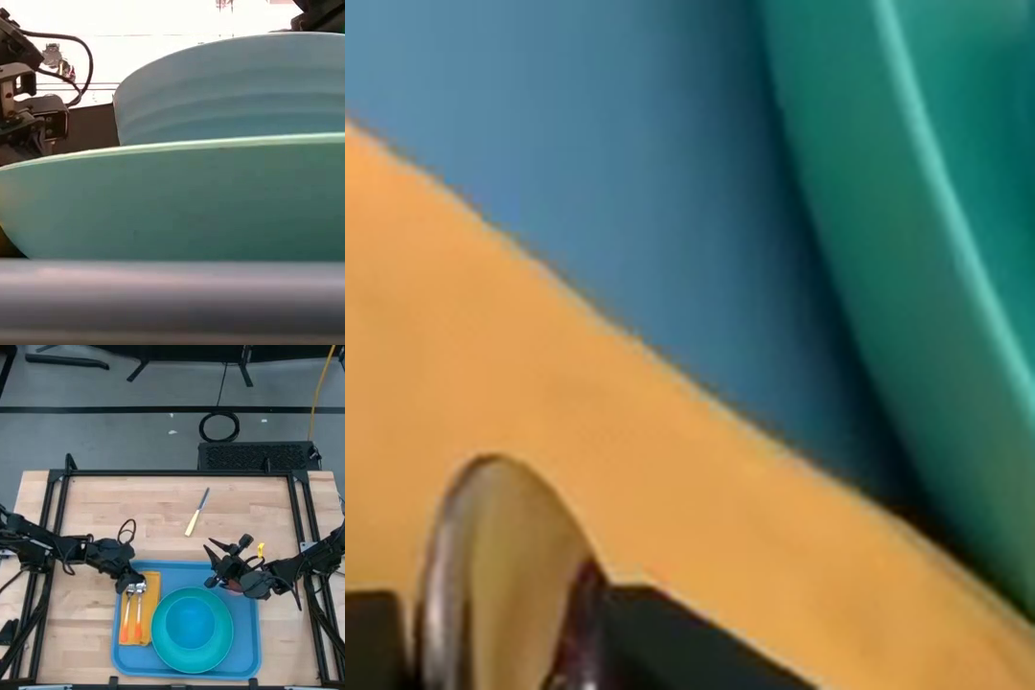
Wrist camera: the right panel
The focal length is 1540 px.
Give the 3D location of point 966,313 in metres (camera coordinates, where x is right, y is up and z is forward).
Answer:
(0.030, 0.003, 0.184)

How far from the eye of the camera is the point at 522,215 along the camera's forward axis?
7.32 inches

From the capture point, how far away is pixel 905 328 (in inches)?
7.64

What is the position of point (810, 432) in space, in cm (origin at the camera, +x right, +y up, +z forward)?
(1.5, -1.2, 21.6)

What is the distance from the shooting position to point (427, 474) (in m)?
0.138

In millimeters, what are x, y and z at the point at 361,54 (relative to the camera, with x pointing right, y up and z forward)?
(-38, 34, 174)

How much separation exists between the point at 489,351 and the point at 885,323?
0.208 feet

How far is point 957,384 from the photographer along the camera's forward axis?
0.619 ft

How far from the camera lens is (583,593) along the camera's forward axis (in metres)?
0.109

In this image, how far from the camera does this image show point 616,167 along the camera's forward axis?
202mm

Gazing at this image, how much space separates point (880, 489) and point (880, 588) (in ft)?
0.133

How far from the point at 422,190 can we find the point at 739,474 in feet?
0.158

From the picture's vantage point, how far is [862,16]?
192mm

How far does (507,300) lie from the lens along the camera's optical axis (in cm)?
15.4

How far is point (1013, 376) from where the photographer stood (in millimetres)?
182

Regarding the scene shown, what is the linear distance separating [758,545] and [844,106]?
0.189ft

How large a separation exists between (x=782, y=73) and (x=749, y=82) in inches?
0.94

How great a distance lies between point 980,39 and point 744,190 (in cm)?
6.5
